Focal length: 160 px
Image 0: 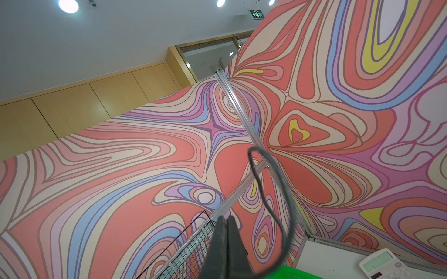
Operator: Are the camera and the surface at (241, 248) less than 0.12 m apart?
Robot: Yes
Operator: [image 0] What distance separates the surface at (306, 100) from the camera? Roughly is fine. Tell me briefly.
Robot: Somewhere near 0.57 m.
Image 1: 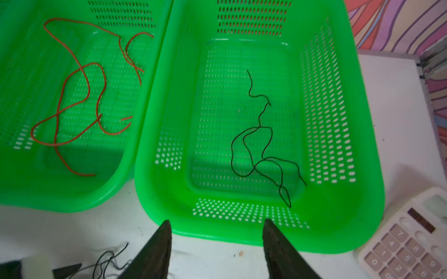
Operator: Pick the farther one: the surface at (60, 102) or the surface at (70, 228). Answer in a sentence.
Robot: The surface at (60, 102), it's more distant.
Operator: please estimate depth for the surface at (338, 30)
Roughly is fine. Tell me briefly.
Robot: Roughly 0.23 m from the viewpoint.
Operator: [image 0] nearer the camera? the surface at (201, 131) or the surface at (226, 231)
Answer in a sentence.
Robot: The surface at (226, 231) is closer to the camera.
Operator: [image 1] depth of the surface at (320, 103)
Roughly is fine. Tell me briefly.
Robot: Estimated at 0.24 m.
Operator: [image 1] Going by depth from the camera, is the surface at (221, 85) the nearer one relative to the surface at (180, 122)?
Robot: No
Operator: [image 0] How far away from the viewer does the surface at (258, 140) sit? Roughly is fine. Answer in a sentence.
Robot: It's roughly 0.82 m from the lens.
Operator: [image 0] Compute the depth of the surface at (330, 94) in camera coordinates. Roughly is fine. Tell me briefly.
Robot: Maybe 0.51 m.
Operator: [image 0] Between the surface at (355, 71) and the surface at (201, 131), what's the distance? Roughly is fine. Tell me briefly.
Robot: 0.56 m or so.
